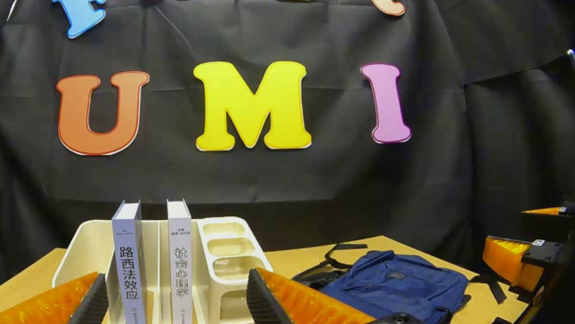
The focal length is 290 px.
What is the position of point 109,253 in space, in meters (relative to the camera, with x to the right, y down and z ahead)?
(-0.340, 0.218, 0.457)

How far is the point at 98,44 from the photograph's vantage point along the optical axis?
0.68 meters

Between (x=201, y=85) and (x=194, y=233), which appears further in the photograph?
(x=201, y=85)

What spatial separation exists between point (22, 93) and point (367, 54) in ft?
3.82

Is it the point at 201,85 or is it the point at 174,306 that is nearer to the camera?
the point at 174,306

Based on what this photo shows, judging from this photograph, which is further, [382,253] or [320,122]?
[320,122]

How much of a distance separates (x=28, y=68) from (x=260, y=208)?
917 mm

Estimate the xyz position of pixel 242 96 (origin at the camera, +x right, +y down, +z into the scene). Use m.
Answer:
(-0.125, -0.218, 0.807)

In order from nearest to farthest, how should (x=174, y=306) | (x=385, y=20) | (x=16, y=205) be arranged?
1. (x=174, y=306)
2. (x=16, y=205)
3. (x=385, y=20)

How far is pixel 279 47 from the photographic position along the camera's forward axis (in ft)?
2.79

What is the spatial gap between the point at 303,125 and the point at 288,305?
76.0 cm

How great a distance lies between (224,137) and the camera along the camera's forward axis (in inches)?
31.09

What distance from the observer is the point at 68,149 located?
630mm

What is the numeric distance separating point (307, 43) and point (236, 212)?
0.65 meters

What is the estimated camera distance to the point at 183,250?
361 millimetres

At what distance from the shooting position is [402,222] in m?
0.95

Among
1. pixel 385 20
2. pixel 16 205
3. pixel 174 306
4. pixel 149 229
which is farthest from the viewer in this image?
pixel 385 20

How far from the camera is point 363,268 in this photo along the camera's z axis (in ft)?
1.91

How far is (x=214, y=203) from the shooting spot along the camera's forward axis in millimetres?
764

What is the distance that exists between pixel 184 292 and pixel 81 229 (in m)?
0.26

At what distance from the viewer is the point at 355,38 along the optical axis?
2.943ft

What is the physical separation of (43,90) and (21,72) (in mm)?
128

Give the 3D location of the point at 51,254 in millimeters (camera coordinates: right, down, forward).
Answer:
(-630, 316, 545)
